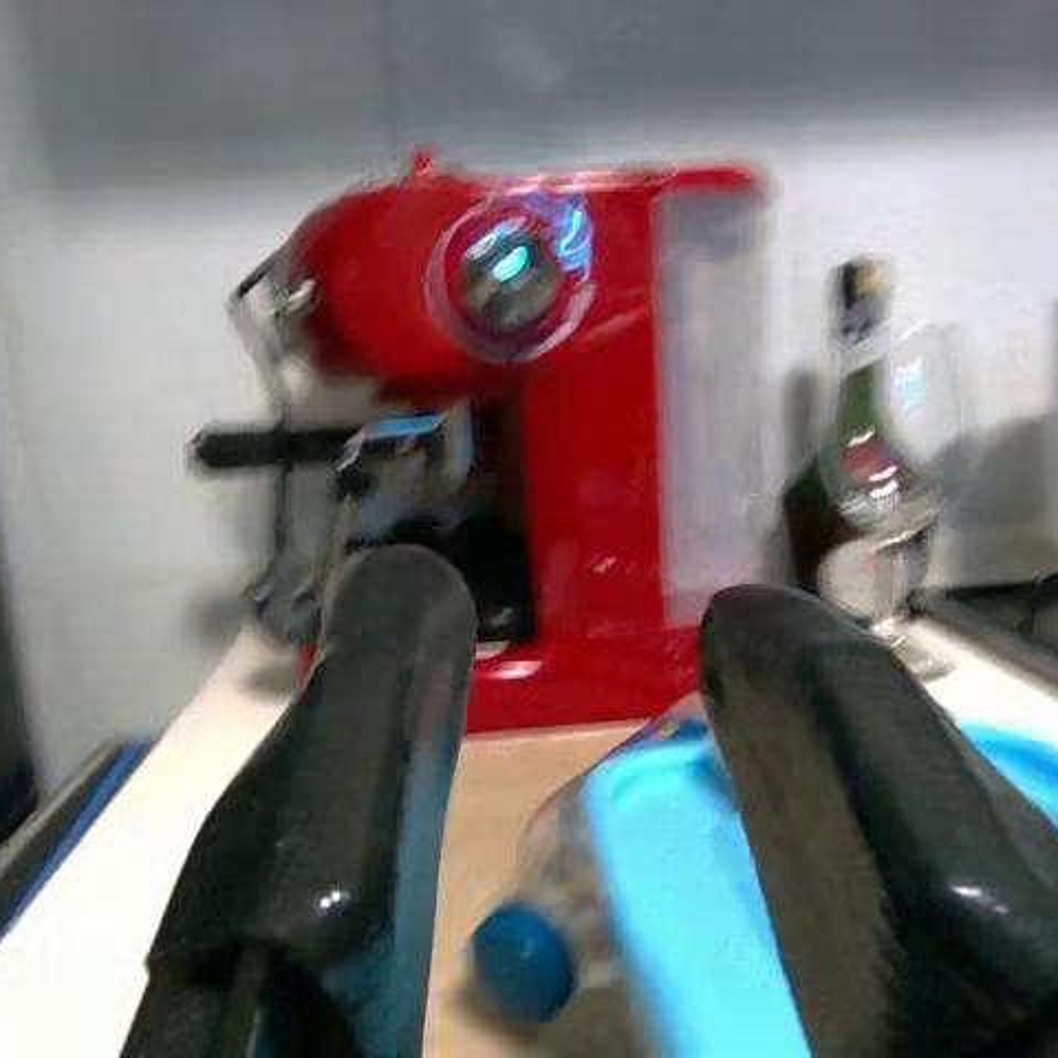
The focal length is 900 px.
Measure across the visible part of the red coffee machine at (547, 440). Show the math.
True span ≈ 31.1 cm
Opposite edges: (194, 446), (759, 438)
Span in pixels = √((759 - 194)² + (446 - 438)²) = 565 px
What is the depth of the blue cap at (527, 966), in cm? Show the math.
True span ≈ 2.9 cm
Opposite edges: (483, 922), (566, 1005)
Span in pixels = √((566 - 483)² + (1005 - 922)²) = 117 px
Depth = focal length · true span / span in pixels = 900 · 2.9 / 117 = 22.3 cm
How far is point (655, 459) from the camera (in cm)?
44.2
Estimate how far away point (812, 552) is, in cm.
58.2
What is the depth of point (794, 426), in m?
0.660
